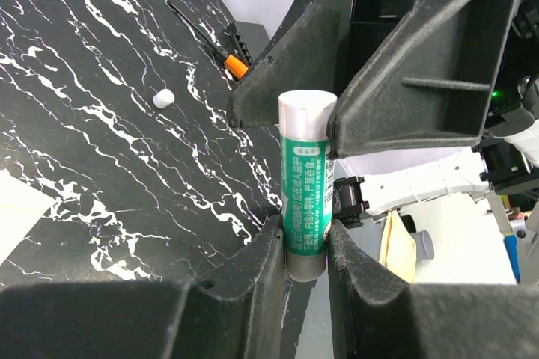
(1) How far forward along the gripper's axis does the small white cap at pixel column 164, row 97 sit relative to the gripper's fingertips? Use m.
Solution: 0.287
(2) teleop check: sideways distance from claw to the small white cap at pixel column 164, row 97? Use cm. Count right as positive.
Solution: -19.8
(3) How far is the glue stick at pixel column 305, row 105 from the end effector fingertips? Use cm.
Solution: 6.6
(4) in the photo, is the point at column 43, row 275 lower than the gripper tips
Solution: yes
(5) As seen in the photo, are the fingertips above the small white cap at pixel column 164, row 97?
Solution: no
